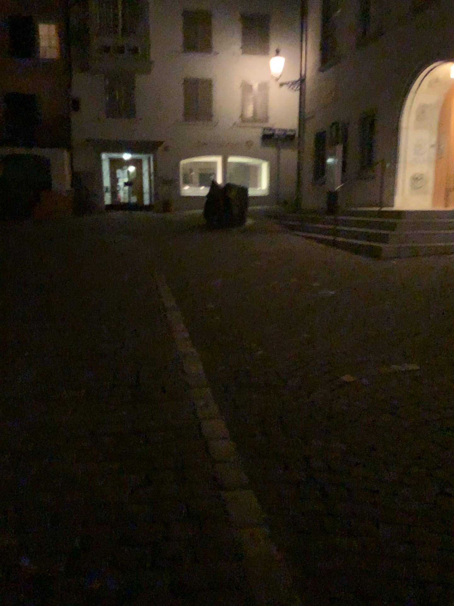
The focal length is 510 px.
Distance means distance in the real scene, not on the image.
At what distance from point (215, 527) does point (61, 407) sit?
130 centimetres

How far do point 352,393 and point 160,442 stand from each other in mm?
1282

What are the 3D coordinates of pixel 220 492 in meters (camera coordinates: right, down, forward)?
(-0.03, 0.83, 2.14)

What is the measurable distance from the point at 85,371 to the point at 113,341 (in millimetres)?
630

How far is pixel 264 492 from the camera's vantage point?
2154mm

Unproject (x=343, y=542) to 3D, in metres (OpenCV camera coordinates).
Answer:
(0.43, 0.90, 1.85)

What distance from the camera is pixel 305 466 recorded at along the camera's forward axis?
2357 mm

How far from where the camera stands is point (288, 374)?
11.3ft

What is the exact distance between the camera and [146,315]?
4711 mm

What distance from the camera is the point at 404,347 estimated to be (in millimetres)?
3891

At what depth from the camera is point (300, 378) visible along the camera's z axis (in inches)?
132

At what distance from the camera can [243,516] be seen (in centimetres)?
201

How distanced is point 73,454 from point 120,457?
0.22 metres

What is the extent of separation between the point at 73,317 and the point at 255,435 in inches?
98.2

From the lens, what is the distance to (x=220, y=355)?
3787 millimetres

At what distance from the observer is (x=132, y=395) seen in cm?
305

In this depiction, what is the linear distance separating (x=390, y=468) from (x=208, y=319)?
8.33 ft

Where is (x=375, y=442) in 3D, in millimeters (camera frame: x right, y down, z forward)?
(759, 740, 2561)
